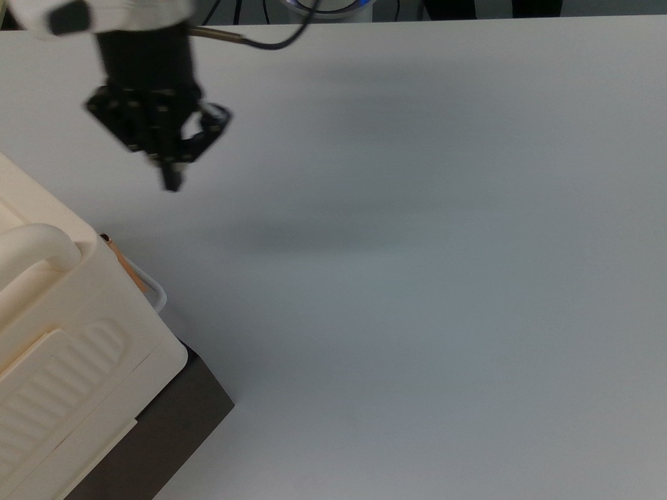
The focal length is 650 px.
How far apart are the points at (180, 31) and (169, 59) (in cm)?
2.3
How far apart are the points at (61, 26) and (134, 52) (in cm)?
5.6
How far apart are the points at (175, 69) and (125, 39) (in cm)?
4.4
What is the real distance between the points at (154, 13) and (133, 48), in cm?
3.6
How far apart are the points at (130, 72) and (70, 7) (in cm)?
7.0
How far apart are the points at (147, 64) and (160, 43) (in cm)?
2.0
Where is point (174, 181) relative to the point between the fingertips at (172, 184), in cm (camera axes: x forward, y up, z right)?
-1.3, 0.1, 0.6
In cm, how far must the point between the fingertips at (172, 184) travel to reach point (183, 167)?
2.6
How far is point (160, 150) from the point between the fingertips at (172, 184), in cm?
4.6
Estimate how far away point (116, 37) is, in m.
0.497
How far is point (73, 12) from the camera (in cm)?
45.8
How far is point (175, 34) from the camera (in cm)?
50.9
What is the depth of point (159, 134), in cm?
58.2
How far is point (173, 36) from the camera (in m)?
0.509
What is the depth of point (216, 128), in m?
0.570
